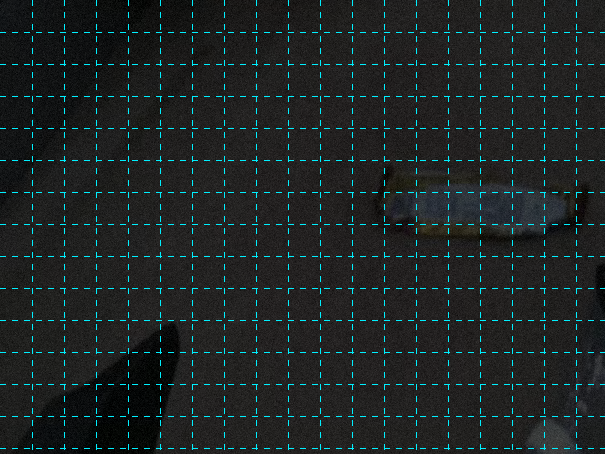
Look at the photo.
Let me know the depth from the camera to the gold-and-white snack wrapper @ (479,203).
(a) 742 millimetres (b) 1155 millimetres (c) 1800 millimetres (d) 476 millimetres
(d) 476 millimetres
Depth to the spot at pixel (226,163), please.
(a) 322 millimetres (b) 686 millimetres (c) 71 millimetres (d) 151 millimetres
(b) 686 millimetres
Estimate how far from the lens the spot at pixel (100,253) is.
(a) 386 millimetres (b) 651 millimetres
(b) 651 millimetres
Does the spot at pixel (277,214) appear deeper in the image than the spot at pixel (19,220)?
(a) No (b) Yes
(a) No
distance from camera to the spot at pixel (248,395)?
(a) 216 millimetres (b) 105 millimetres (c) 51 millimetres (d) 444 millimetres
(d) 444 millimetres
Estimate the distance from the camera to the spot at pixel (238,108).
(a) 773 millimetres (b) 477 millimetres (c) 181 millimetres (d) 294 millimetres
(a) 773 millimetres
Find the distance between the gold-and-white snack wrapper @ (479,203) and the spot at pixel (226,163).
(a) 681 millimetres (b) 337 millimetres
(b) 337 millimetres
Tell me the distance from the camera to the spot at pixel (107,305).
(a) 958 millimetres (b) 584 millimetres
(b) 584 millimetres
